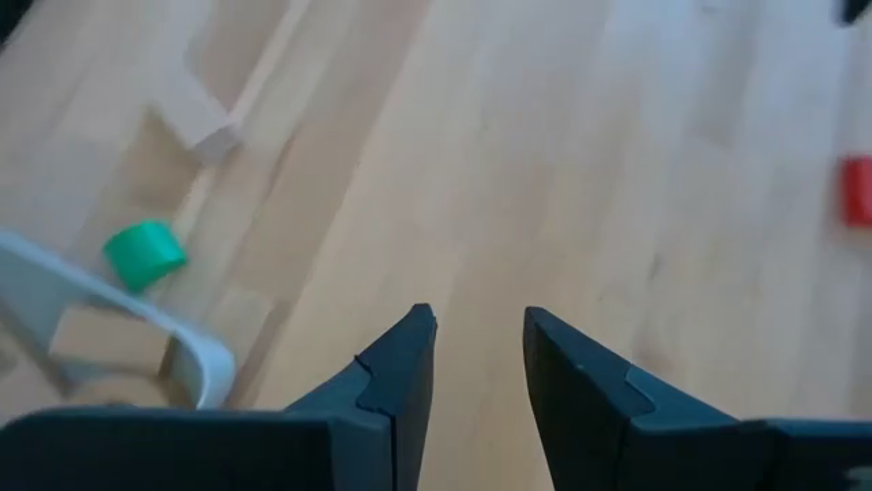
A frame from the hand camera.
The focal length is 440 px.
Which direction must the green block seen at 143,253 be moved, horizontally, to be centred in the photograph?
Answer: Right
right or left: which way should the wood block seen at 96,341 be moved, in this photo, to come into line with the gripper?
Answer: Right
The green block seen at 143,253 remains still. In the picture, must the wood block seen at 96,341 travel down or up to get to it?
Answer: Up
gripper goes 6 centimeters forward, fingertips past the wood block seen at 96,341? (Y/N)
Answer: N
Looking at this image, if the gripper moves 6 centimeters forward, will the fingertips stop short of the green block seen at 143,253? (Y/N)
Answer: Y
